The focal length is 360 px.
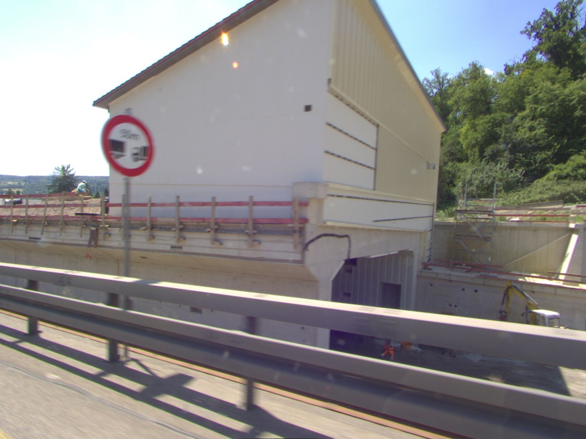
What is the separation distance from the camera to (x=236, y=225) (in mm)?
11503

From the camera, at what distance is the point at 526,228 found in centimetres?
2888

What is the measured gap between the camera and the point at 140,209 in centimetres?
1446

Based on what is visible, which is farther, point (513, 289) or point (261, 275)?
point (513, 289)

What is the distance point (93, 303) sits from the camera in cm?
1719

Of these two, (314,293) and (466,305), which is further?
(466,305)

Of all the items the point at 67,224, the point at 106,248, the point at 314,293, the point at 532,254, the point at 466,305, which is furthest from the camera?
the point at 532,254

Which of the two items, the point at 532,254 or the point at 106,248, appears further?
the point at 532,254

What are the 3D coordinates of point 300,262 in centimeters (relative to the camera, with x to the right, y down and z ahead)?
(21, 120, 1039)

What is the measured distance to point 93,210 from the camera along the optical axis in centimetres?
1667

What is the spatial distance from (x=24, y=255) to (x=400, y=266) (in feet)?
80.4

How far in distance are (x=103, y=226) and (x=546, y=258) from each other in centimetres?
3020

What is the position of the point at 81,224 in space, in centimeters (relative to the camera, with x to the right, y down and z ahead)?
(-921, 21, 1532)

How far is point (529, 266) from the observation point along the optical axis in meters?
28.3

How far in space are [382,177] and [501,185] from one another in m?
45.6

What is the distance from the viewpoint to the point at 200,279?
13755 millimetres

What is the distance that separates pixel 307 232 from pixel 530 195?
166ft

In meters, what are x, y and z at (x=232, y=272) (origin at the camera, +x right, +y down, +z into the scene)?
(-2.22, 1.87, 13.01)

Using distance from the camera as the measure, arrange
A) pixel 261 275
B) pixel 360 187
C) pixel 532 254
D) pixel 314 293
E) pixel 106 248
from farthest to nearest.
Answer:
1. pixel 532 254
2. pixel 106 248
3. pixel 360 187
4. pixel 261 275
5. pixel 314 293

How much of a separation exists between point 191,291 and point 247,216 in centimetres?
419

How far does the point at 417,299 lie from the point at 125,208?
865 inches

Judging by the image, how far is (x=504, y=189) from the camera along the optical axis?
174ft

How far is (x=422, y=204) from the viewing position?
2611 cm
